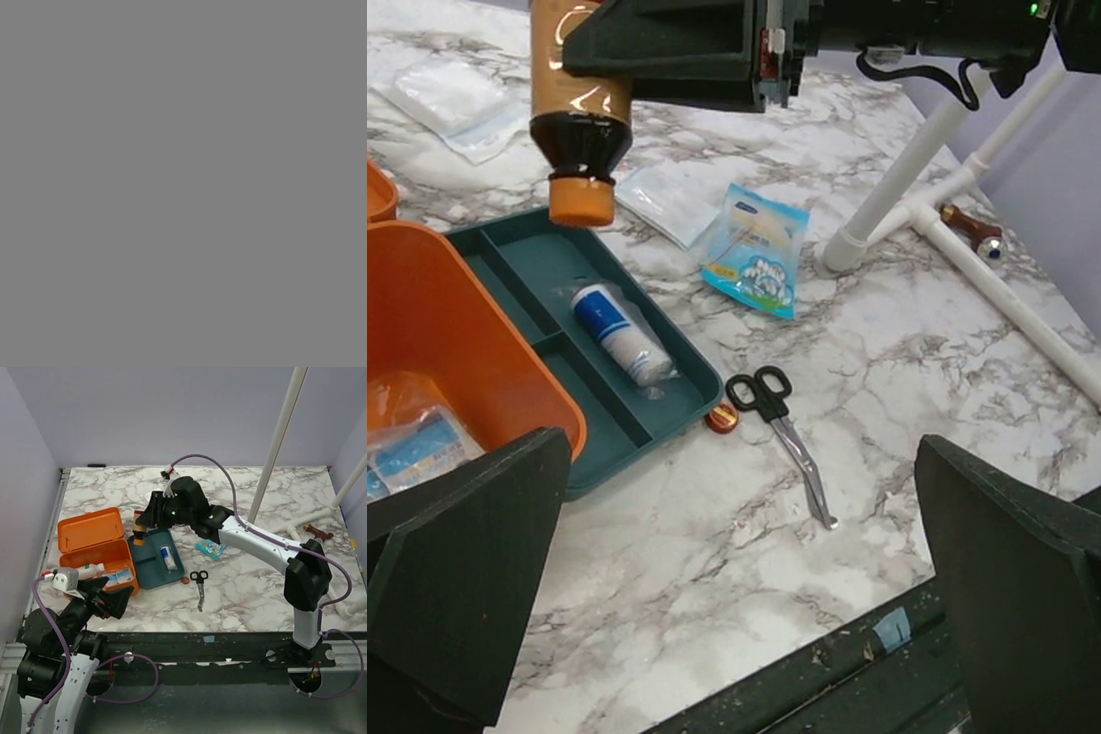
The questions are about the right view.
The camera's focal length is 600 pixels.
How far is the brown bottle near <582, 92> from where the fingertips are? About 192 millimetres
